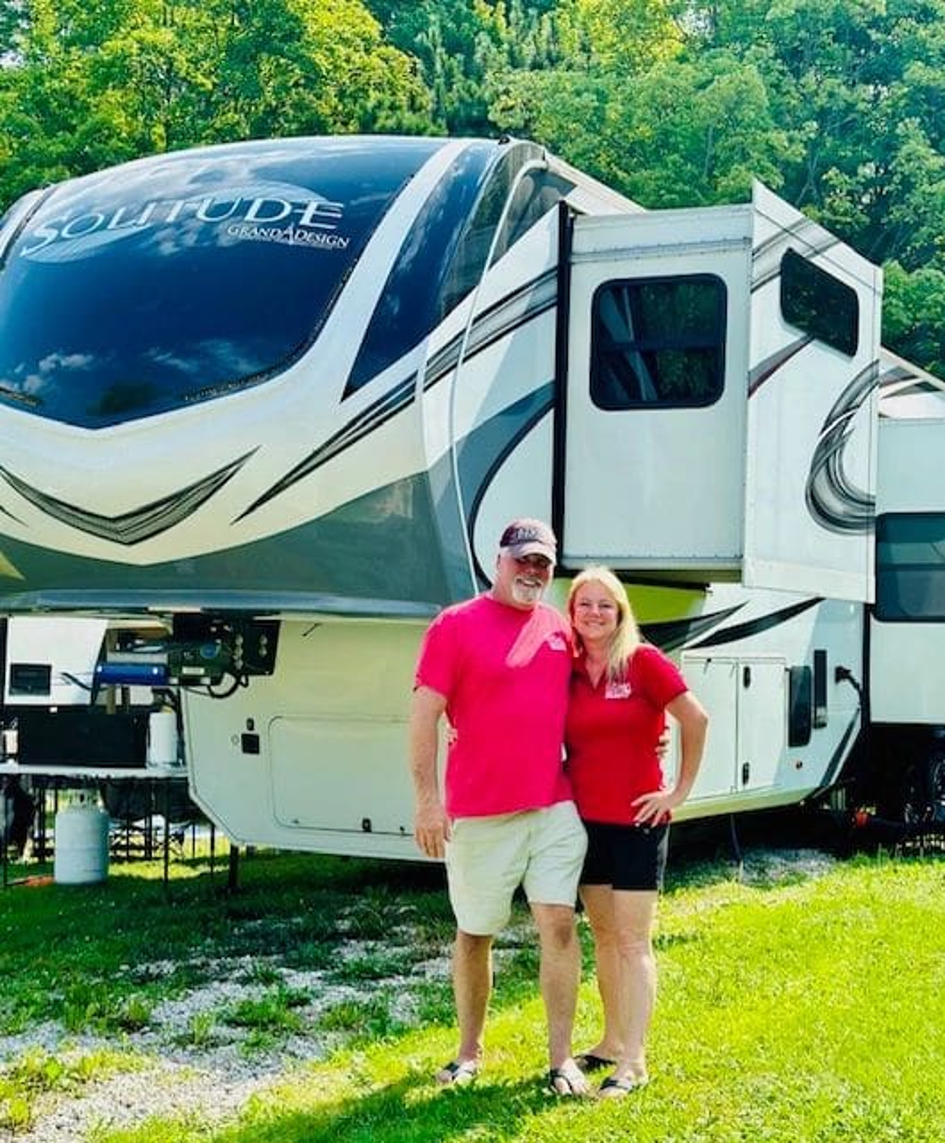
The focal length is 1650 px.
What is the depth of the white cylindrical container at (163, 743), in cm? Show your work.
Edges: (165, 708), (162, 769)
Real size ~ 37.2 cm
Size in the image = sqrt((165 - 162)**2 + (769 - 708)**2) = 61 px
Distance = focal length * real size / size in the image = 1650 * 37.2 / 61 = 1006.2 cm
